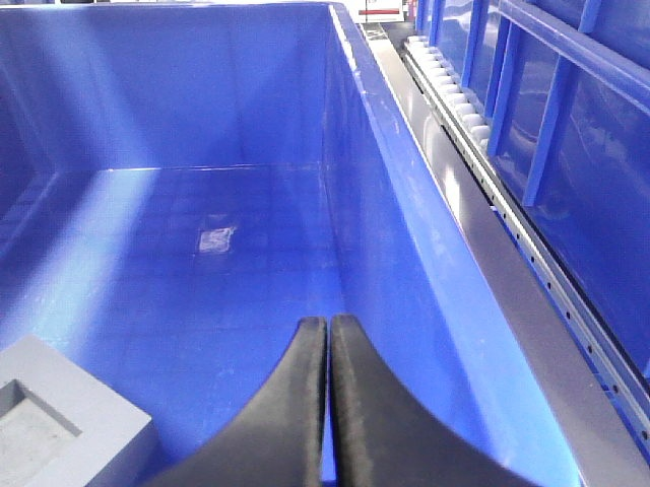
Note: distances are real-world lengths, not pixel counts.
| spatial distance the spot at pixel (491, 58) to the spot at pixel (325, 312) | 40.6 cm |
| the spot at pixel (275, 350) depth value | 34.8 cm |
| the spot at pixel (609, 96) observed depth | 35.3 cm |
| distance camera to the spot at pixel (325, 312) | 37.6 cm |
